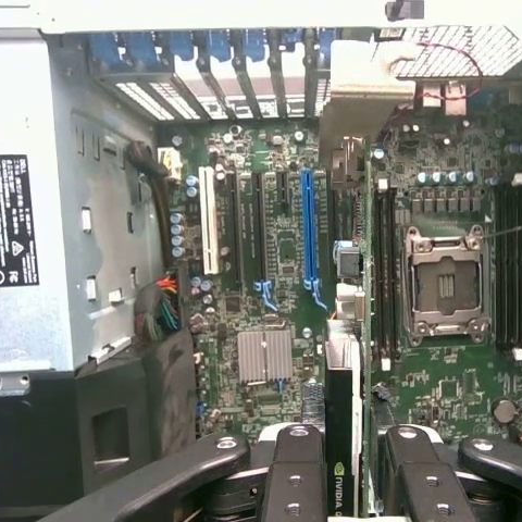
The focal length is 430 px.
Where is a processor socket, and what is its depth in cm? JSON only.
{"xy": [446, 293], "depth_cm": 36.8}
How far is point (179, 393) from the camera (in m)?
0.30
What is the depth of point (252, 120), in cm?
35.2
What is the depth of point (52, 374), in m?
0.21
